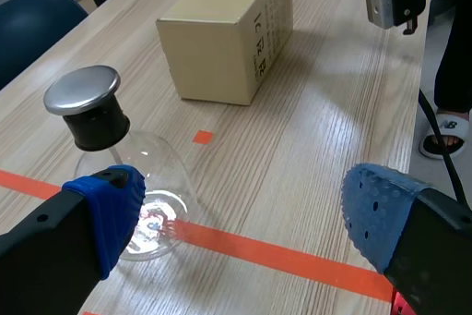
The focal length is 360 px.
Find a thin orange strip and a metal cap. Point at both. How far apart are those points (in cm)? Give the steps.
Thin orange strip: pixel (350, 278), depth ~ 26.4 cm
Metal cap: pixel (81, 90), depth ~ 22.5 cm
Gap in the image plane ~ 22.3 cm
Depth gap = 26.4 - 22.5 = 3.9 cm
Straight-line distance = sqrt(gap in the image plane**2 + depth gap**2) = sqrt(22.3**2 + 3.9**2) = 22.6 cm
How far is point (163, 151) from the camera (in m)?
0.282
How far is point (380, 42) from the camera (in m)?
0.446
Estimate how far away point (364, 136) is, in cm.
35.1
